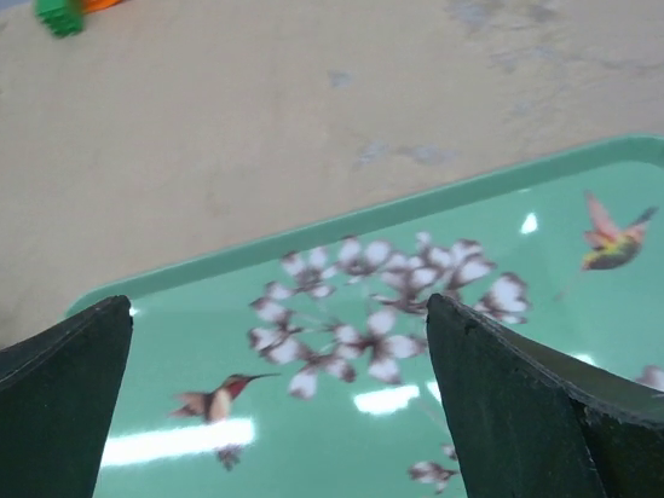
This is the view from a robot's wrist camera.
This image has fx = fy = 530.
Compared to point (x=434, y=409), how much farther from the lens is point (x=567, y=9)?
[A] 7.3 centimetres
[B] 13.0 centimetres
[A]

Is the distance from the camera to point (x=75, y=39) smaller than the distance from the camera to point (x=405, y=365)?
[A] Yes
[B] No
[B]

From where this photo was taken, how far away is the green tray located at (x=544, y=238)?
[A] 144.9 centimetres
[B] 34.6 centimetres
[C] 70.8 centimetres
[B]

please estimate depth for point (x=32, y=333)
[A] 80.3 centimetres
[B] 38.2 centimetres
[B]

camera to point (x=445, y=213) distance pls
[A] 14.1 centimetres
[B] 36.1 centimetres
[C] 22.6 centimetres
[B]

